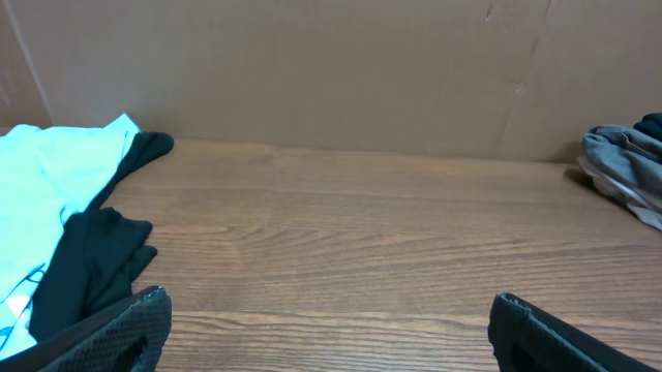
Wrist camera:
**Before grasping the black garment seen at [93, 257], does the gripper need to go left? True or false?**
True

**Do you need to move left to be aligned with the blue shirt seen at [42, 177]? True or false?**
True

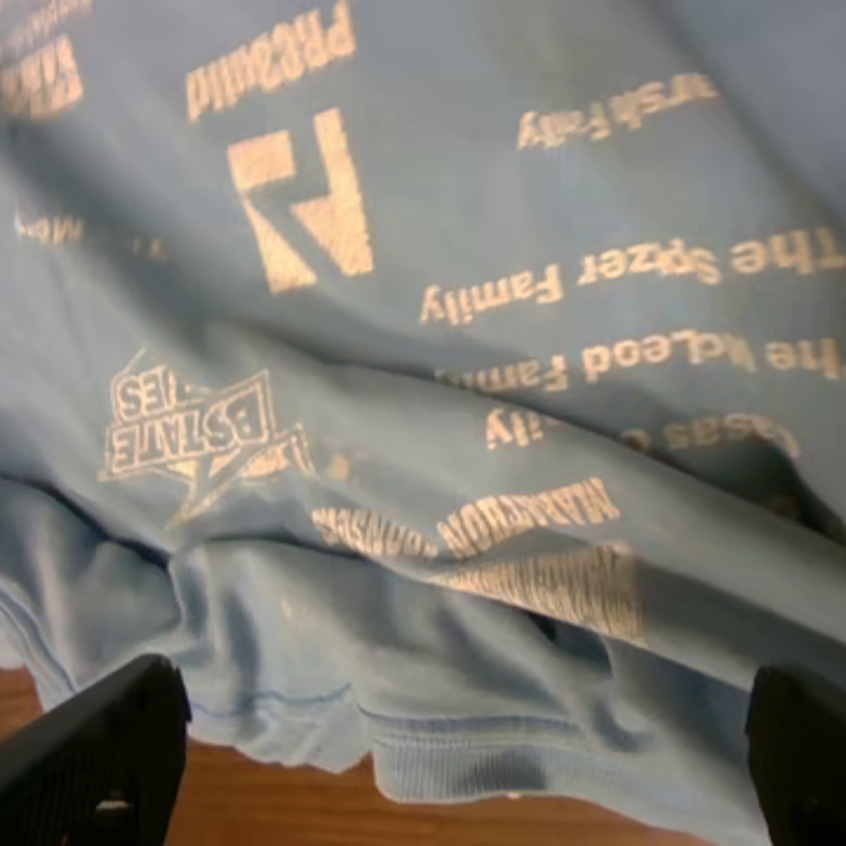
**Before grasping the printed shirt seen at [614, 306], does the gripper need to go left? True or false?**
False

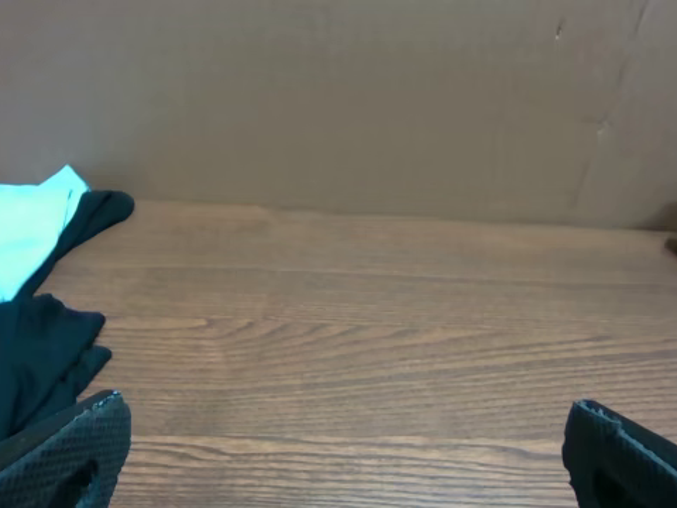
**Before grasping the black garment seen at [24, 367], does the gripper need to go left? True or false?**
True

